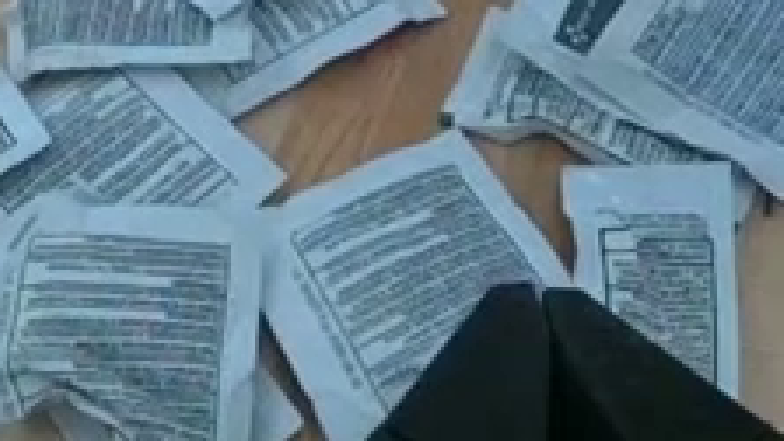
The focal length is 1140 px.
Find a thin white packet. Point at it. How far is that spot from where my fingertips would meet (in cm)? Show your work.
Where the fingertips would meet: at (540, 330), depth ≈ 10.9 cm
Thin white packet: at (404, 236), depth ≈ 20.3 cm
Forward = object depth − fingertip depth = 20.3 − 10.9 = 9.4 cm
Right of the fingertips ≈ -1.5 cm
Down from the fingertips ≈ -0.1 cm
Total distance = √(forward² + right² + down²) = √(9.4² + (-1.5)² + (-0.1)²) = 9.5 cm
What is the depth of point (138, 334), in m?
0.188
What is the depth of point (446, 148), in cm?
21.4
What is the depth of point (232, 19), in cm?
22.9
